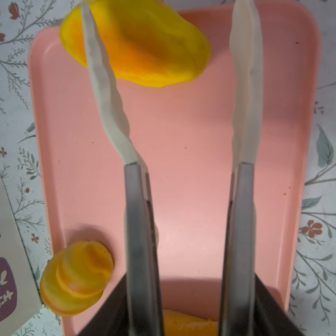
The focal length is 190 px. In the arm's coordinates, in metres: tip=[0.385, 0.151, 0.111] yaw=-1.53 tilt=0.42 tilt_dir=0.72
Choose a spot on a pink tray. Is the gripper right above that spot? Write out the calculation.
Pink tray: pixel (186, 145)
Going straight down, the gripper lands at: (214, 204)
Gap right in the picture ≈ -0.027 m
Gap up in the picture ≈ 0.052 m
Picture right, in the arm's axes = (cos(yaw), sin(yaw)) = (cos(-1.53), sin(-1.53)) = (0.041, -0.999)
Picture up, in the arm's axes = (-sin(yaw), cos(yaw)) = (0.999, 0.041)
Move = gap right × picture right + gap up × picture up = -0.027 × (0.041, -0.999) + 0.052 × (0.999, 0.041) = (0.051, 0.029) m
Goal = tip + move = (0.385, 0.151) + (0.051, 0.029) = (0.436, 0.180) m
Distance to move = √(0.051² + 0.029²) = 0.059 m
Lined up (within 0.02 m)? 0.059 ≥ 0.02, so no
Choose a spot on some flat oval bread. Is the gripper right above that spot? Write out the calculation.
Flat oval bread: pixel (145, 43)
Going straight down, the gripper lands at: (214, 204)
Gap right in the picture ≈ -0.042 m
Gap up in the picture ≈ 0.121 m
Picture right, in the arm's axes = (cos(yaw), sin(yaw)) = (cos(-1.53), sin(-1.53)) = (0.041, -0.999)
Picture up, in the arm's axes = (-sin(yaw), cos(yaw)) = (0.999, 0.041)
Move = gap right × picture right + gap up × picture up = -0.042 × (0.041, -0.999) + 0.121 × (0.999, 0.041) = (0.119, 0.047) m
Goal = tip + move = (0.385, 0.151) + (0.119, 0.047) = (0.504, 0.198) m
Distance to move = √(0.119² + 0.047²) = 0.128 m
Lined up (within 0.02 m)? 0.128 ≥ 0.02, so no
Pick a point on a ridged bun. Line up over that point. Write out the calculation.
Ridged bun: pixel (78, 279)
Going straight down, the gripper lands at: (214, 204)
Gap right in the picture ≈ -0.134 m
Gap up in the picture ≈ -0.075 m
Picture right, in the arm's axes = (cos(yaw), sin(yaw)) = (cos(-1.53), sin(-1.53)) = (0.041, -0.999)
Picture up, in the arm's axes = (-sin(yaw), cos(yaw)) = (0.999, 0.041)
Move = gap right × picture right + gap up × picture up = -0.134 × (0.041, -0.999) + (-0.075) × (0.999, 0.041) = (-0.080, 0.131) m
Goal = tip + move = (0.385, 0.151) + (-0.080, 0.131) = (0.305, 0.282) m
Distance to move = √((-0.080)² + 0.131²) = 0.153 m
Lined up before moving (within 0.02 m)? 0.153 ≥ 0.02, so no
